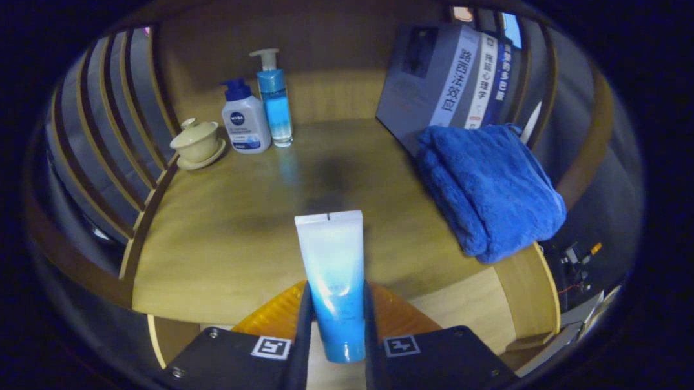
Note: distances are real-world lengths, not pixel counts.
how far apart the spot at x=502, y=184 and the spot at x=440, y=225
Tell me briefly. That's roughly 8.6 cm.
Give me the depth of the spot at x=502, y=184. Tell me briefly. The depth is 17.6 cm.
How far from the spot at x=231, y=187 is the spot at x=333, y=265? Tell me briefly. Just about 20.2 cm.
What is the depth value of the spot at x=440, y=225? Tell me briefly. 21.2 cm from the camera.
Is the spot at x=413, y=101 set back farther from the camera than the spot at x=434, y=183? Yep.
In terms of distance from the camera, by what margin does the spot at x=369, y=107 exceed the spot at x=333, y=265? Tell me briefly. Something like 26.8 cm.
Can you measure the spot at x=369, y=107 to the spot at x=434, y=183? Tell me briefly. 24.9 cm or so.
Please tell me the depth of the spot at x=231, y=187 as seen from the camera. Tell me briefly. Around 24.6 cm.
